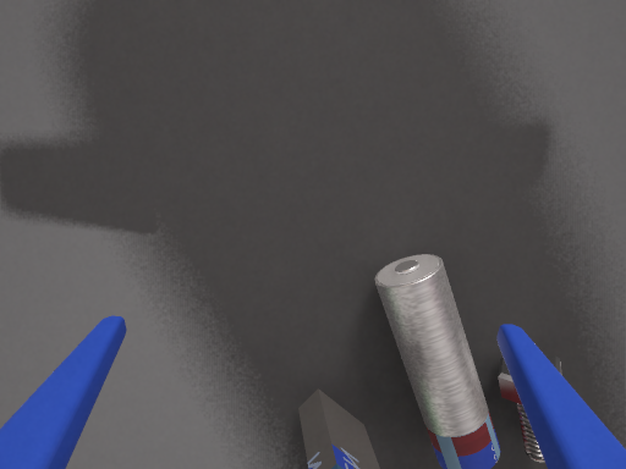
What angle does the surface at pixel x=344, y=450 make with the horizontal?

Approximately 90°

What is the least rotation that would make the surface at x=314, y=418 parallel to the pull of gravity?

Approximately 0°

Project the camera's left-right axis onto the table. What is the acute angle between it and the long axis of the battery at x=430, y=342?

Approximately 70°

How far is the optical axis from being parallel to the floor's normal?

Approximately 16°

